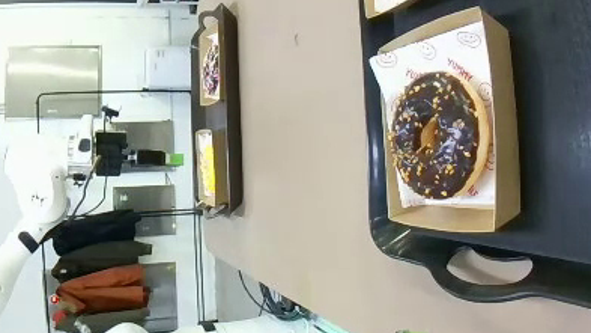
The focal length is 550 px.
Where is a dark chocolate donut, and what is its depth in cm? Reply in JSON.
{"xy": [438, 168], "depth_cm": 37.6}
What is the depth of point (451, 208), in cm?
38.3
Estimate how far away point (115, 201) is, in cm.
431.7
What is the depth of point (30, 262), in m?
4.10
